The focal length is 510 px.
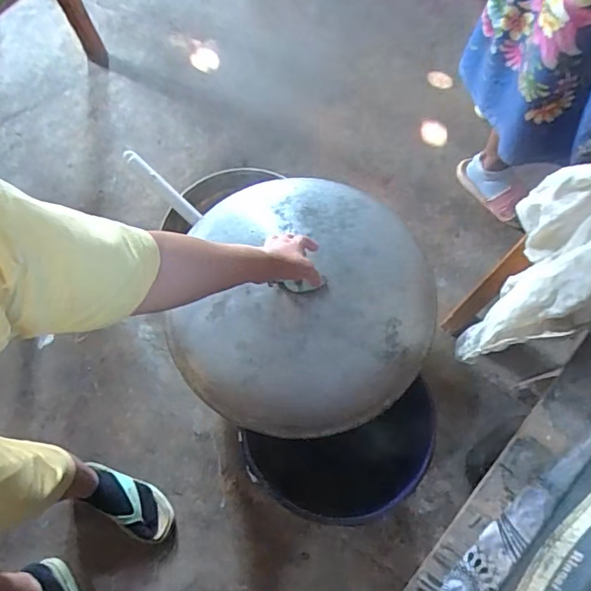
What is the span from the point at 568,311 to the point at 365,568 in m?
0.723

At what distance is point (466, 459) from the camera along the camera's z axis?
1.116 m

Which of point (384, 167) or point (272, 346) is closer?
point (272, 346)

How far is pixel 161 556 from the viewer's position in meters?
1.078

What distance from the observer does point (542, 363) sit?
3.798ft

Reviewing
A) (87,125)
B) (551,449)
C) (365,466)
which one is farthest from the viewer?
(87,125)

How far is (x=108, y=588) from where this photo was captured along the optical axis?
104.5 centimetres

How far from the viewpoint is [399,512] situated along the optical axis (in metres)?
1.108

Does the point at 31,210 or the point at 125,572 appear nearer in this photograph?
the point at 31,210

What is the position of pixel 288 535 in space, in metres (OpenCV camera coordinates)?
(-0.014, 0.509, 1.078)

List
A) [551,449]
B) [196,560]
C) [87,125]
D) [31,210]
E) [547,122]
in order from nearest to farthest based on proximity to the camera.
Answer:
[31,210] < [551,449] < [547,122] < [196,560] < [87,125]

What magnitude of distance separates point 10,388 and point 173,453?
1.296 ft

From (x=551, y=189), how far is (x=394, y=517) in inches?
31.09

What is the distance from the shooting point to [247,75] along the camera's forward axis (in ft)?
4.953

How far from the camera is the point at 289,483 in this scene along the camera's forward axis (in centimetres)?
79.0

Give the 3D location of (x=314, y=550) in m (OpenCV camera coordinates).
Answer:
(0.039, 0.535, 1.069)

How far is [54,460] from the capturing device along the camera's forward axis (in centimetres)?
81.8

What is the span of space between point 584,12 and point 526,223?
0.378m

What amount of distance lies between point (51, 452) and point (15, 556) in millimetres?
398

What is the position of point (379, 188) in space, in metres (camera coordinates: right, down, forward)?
(0.228, -0.290, 1.372)

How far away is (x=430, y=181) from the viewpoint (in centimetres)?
134.0

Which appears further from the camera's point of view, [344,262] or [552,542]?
[344,262]

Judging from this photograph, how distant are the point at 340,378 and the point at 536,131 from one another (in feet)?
2.131
